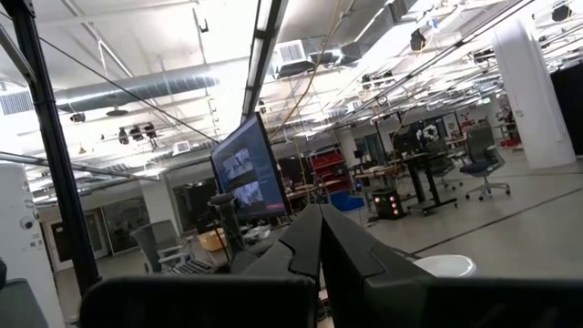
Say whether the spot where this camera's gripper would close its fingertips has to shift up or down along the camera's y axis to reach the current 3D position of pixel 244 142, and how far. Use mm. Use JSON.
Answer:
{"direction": "up", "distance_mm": 124}

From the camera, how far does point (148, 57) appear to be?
364.4 centimetres

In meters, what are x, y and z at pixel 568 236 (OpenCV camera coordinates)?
(2.728, 0.698, 2.881)

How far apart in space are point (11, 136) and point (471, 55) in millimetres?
7463

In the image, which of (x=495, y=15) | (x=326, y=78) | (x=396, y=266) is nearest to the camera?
(x=396, y=266)

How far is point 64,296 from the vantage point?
3747mm

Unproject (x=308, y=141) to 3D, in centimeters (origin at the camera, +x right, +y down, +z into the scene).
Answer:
(31.2, -46.2, 570.0)

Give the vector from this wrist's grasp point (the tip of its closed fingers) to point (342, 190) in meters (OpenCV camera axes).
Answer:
(0.987, 0.477, 5.691)

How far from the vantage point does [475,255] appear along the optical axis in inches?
118.88

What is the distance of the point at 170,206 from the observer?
16.671 feet

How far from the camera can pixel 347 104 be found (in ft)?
18.872

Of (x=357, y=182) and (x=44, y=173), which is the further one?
(x=357, y=182)

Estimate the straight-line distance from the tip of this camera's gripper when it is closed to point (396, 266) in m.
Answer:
0.049

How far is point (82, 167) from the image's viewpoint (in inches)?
189.12

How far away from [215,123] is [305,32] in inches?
83.24

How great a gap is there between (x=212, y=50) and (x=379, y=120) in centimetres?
347.0

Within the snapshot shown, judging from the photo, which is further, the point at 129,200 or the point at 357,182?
the point at 357,182

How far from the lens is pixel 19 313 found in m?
1.508

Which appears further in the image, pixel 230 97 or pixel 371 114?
pixel 371 114

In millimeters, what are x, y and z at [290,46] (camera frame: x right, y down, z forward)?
(-28, -1645, 4079)

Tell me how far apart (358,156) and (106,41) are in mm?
4402

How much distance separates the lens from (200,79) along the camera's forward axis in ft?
12.475

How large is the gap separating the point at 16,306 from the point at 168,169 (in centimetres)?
376.5

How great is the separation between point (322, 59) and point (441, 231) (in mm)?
2910

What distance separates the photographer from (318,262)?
0.067m

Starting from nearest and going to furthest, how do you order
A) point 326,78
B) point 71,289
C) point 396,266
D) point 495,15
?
point 396,266
point 71,289
point 495,15
point 326,78

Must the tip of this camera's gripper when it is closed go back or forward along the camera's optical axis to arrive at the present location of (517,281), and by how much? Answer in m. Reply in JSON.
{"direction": "back", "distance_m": 0.074}
